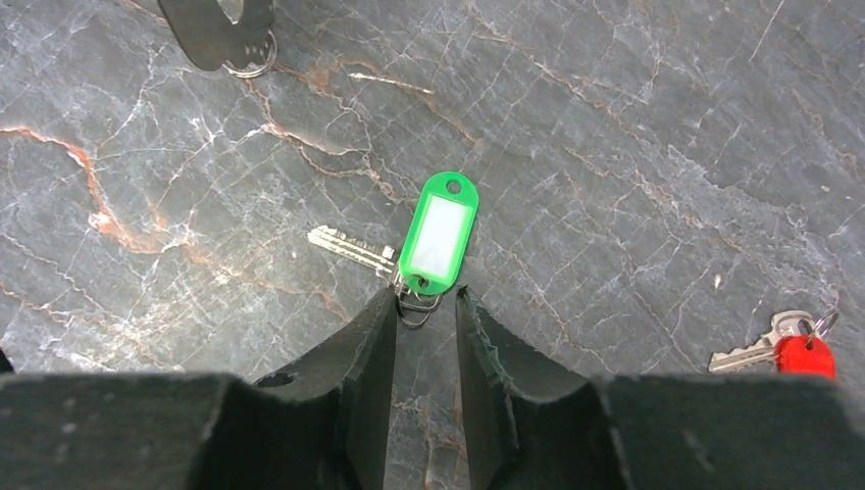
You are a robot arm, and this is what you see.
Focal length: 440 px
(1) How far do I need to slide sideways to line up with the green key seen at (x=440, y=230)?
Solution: 0.005 meters to the right
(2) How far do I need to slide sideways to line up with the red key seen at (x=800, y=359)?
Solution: 0.147 meters to the right
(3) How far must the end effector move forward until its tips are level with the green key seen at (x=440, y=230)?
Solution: 0.026 meters
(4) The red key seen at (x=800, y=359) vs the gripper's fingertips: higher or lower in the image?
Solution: lower
